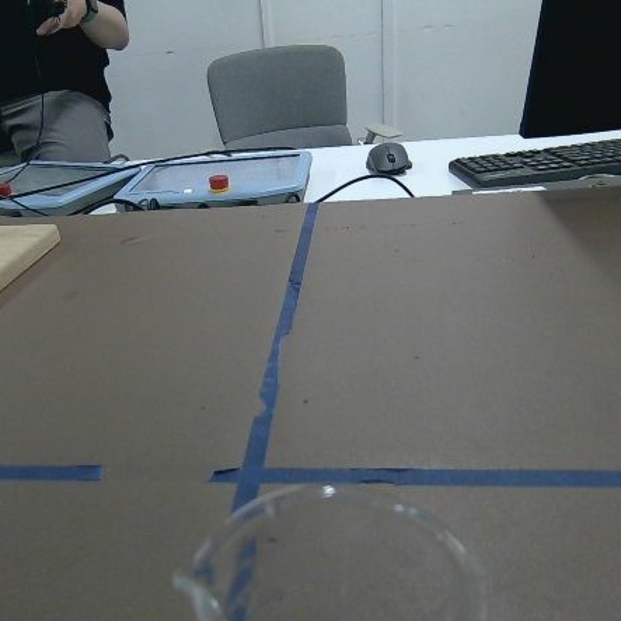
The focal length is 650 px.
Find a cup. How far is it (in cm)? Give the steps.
Position in the image: (317, 574)
Opposite edges: (178, 573), (481, 573)
Apparent size = 481 − 178 = 303 px
True size ≈ 11.2 cm
Distance = focal length × true size ÷ apparent size = 650 × 11.2 ÷ 303 = 24.0 cm
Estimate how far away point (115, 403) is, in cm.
35.7
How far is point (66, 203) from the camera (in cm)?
101.6
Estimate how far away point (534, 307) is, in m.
0.41
